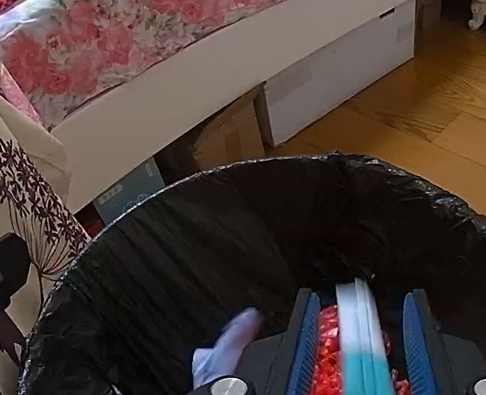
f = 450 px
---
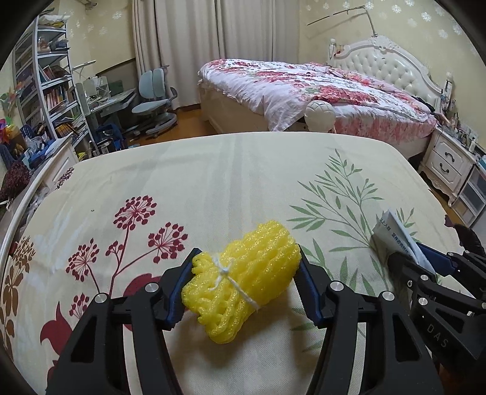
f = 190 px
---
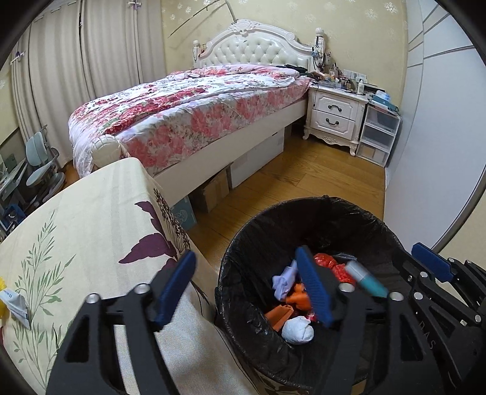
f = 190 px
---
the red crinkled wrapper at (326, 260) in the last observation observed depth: 280 mm
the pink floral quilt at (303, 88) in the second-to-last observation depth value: 533 mm
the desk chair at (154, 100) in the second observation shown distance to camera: 1831 mm
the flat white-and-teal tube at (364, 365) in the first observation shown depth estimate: 113 mm
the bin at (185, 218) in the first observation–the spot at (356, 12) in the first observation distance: 964 mm
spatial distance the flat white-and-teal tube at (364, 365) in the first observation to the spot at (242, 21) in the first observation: 833 mm
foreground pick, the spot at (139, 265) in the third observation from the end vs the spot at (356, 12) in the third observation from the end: the spot at (139, 265) in the third observation from the end
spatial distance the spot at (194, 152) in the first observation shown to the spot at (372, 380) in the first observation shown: 876 mm
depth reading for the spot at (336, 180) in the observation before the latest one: 202 mm
